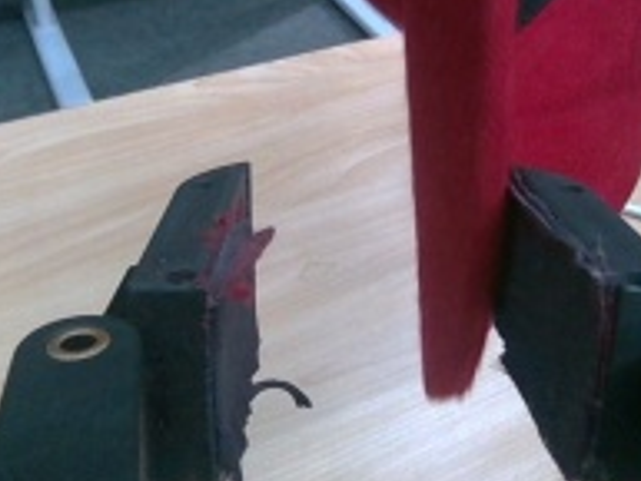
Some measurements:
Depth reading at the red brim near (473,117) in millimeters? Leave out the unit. 110
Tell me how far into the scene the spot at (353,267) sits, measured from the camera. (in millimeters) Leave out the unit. 375
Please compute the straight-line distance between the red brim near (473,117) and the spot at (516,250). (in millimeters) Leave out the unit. 23
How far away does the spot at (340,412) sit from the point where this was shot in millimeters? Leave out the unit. 314
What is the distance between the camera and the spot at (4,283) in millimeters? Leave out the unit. 353
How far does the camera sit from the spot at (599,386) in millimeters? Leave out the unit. 79
